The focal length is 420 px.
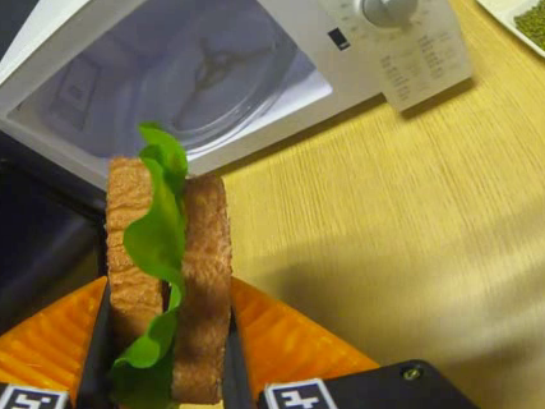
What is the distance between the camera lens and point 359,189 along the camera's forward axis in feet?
1.104

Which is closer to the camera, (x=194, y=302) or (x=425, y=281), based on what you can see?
(x=194, y=302)

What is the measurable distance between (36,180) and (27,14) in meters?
0.411

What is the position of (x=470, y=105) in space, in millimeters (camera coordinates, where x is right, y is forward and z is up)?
(172, 312, 80)

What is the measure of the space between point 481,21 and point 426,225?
230 millimetres

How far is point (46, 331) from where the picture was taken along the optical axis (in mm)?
100

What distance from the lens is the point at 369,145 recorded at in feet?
1.145

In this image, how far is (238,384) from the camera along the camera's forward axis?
0.090 m

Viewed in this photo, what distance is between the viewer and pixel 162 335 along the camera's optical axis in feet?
0.366

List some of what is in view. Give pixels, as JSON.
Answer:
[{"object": "glass turntable", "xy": [218, 70]}]

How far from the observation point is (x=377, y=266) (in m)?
0.299

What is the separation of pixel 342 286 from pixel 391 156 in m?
0.124

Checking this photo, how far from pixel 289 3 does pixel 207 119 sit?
0.172m

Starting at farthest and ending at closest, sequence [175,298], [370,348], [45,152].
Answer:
[45,152] → [370,348] → [175,298]

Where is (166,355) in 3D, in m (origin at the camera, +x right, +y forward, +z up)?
(-0.028, 0.115, -0.054)

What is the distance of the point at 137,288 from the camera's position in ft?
0.400

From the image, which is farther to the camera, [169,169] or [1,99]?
[1,99]

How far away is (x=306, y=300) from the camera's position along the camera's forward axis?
0.313 meters
